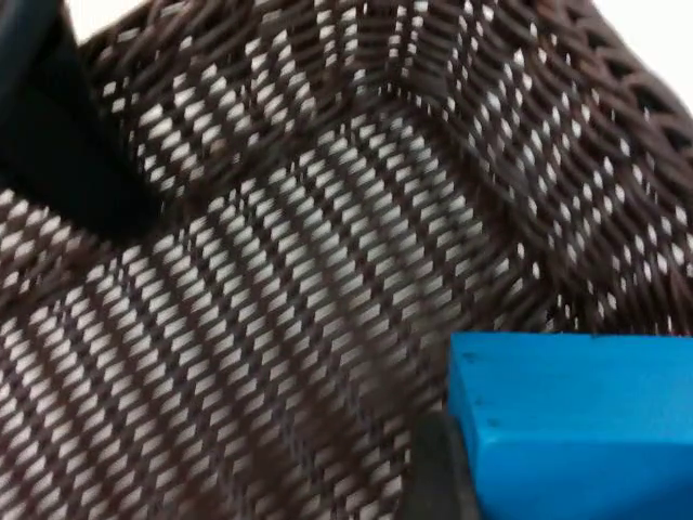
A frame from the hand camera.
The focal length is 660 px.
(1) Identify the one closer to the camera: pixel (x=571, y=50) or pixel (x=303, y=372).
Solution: pixel (x=571, y=50)
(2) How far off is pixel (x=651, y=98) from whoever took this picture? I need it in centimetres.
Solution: 17.9
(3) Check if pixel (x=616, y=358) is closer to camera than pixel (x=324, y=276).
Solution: yes
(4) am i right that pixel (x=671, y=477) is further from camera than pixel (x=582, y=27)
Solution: no
